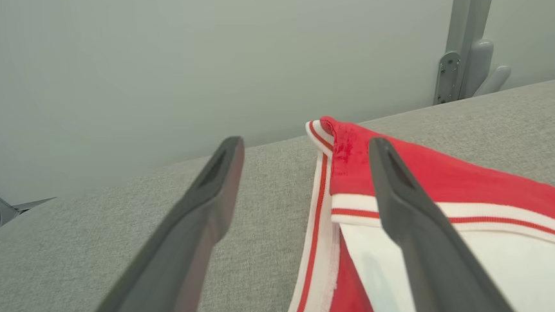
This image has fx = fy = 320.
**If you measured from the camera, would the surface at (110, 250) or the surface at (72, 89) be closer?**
surface at (110, 250)

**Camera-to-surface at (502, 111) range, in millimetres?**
231

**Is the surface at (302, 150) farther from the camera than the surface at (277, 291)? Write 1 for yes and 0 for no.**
1

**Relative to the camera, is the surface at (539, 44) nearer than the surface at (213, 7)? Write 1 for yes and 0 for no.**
0

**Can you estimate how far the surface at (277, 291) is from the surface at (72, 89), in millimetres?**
417

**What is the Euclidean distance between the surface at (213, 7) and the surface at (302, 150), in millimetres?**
239

